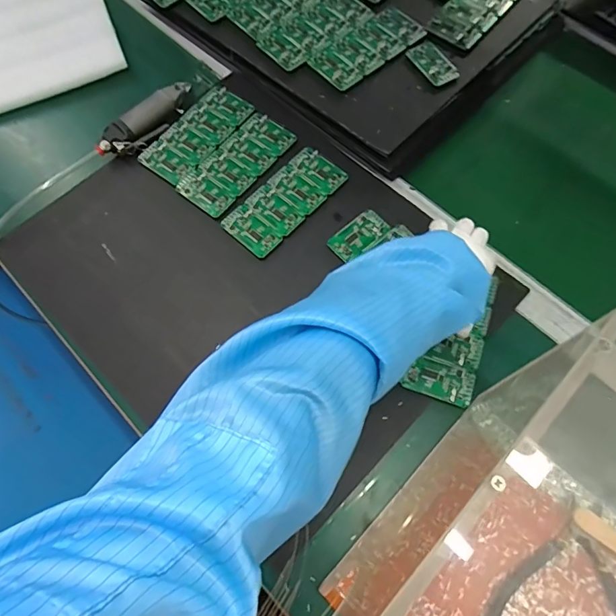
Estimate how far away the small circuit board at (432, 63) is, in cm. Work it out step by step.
Edges: (416, 45), (449, 82)
Actual span ≈ 6.7 cm
Span in the image = √((449 − 416)² + (82 − 45)²) = 50 px
Focal length ≈ 460 px
Distance from the camera = focal length × actual span ÷ span in the image = 460 × 6.7 ÷ 50 = 61.6 cm
